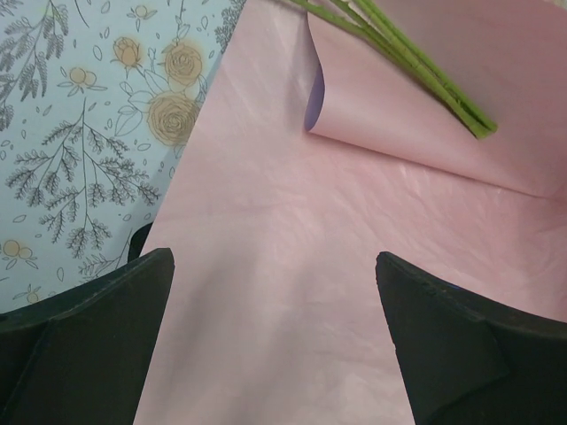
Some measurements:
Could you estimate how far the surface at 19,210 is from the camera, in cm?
about 25.5 cm
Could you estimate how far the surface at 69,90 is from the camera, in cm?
about 24.5 cm
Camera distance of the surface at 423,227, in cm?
about 31.5 cm
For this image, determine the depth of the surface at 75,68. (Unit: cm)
about 24.2 cm
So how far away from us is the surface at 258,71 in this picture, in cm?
about 26.3 cm
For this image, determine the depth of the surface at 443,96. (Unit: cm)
about 27.9 cm
